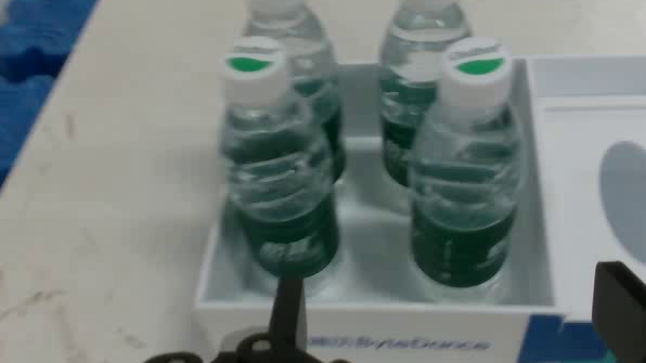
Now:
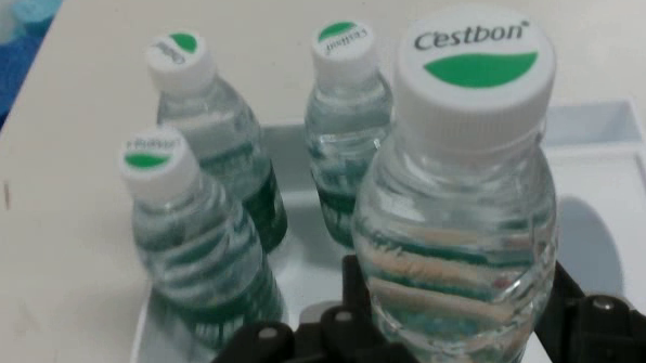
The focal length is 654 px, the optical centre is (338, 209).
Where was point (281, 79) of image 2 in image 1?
[337, 35]
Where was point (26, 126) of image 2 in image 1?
[88, 65]
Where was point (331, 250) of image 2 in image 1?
[384, 195]
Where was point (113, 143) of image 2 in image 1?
[172, 86]
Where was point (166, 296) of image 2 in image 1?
[242, 210]
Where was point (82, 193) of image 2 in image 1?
[142, 130]
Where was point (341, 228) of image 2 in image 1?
[403, 166]
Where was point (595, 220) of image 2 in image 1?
out of view
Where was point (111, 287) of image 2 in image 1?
[169, 218]
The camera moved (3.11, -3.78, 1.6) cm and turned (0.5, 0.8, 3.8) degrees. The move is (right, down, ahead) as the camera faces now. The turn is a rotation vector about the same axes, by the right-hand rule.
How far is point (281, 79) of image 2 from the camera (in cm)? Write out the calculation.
Match in image 1: (337, 35)
Lens distortion: small
Without the rotation = (337, 35) rotated by (-0.5, -0.8, -3.8) degrees = (317, 42)
Parallax in y = 42 − 79 = -37 px
Pixels from centre = 42 − 209 = -167 px
Depth = (focal length × move down − pixels from centre × move ahead) ÷ parallax = (654 × (-3.78) − (-167) × 1.6) ÷ (-37) = (-2472.12 − (-267.2)) ÷ (-37) = -2204.92 ÷ (-37) = 59.6 cm
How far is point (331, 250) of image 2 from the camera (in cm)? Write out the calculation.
Match in image 1: (384, 195)
Lens distortion: small
Without the rotation = (384, 195) rotated by (-0.5, -0.8, -3.8) degrees = (374, 198)
Parallax in y = 198 − 250 = -52 px
Pixels from centre = 198 − 209 = -11 px
Depth = (focal length × move down − pixels from centre × move ahead) ÷ parallax = (654 × (-3.78) − (-11) × 1.6) ÷ (-52) = (-2472.12 − (-17.6)) ÷ (-52) = -2454.52 ÷ (-52) = 47.2 cm
